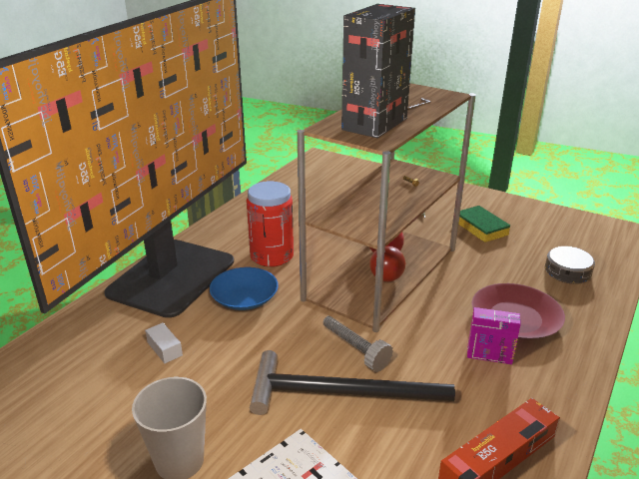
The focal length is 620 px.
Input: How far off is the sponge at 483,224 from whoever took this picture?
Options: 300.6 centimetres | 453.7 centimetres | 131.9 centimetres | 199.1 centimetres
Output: 131.9 centimetres
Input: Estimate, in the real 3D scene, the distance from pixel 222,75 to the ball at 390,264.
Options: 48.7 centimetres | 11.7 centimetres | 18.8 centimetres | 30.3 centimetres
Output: 48.7 centimetres
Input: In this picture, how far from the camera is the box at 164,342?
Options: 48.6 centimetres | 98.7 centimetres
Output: 98.7 centimetres
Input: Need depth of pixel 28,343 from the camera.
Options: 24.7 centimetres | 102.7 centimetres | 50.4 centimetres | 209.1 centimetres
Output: 102.7 centimetres
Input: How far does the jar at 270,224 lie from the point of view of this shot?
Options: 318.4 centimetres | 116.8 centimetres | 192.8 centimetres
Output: 116.8 centimetres
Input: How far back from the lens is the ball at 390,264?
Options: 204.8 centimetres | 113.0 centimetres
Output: 113.0 centimetres
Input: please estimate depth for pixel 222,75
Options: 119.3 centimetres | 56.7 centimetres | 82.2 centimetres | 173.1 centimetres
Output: 119.3 centimetres
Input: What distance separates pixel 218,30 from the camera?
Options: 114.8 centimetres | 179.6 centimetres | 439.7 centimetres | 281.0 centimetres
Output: 114.8 centimetres
